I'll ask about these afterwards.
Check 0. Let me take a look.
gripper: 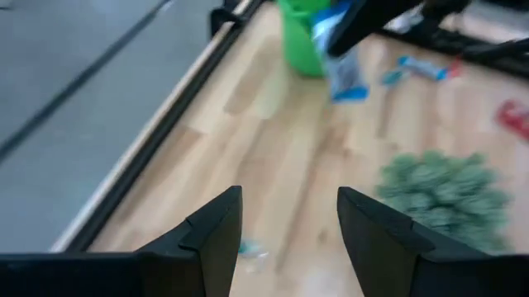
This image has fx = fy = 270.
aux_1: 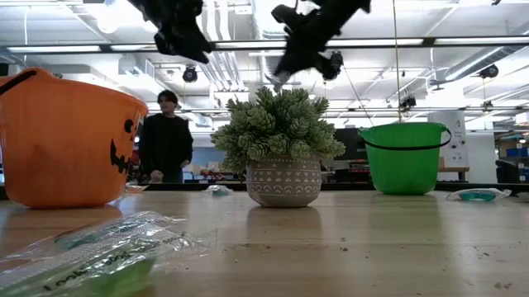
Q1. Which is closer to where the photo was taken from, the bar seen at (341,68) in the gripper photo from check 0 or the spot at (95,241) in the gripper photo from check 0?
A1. The bar seen at (341,68) in the gripper photo from check 0

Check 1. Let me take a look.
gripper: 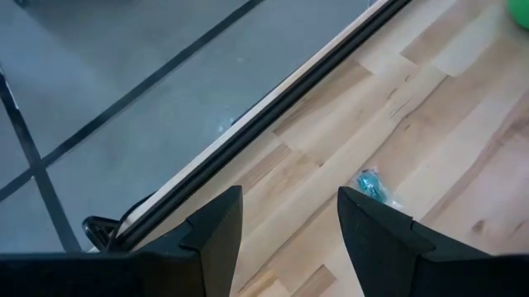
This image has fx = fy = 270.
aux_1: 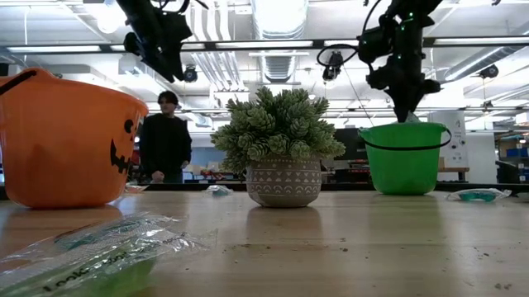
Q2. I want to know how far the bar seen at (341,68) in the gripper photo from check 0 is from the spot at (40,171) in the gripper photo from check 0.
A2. 60.4 in

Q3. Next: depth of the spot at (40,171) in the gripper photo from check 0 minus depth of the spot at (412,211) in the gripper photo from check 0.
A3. 37.8 in

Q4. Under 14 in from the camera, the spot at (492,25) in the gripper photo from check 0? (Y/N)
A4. N

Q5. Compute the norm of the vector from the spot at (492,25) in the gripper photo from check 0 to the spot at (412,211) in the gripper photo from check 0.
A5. 25.1 in

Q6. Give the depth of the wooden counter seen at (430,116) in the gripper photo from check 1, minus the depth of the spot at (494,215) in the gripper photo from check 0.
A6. 4.2 in

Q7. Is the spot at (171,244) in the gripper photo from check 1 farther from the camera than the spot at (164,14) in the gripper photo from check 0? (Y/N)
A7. N

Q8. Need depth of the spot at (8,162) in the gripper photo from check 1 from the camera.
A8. 60.4 in

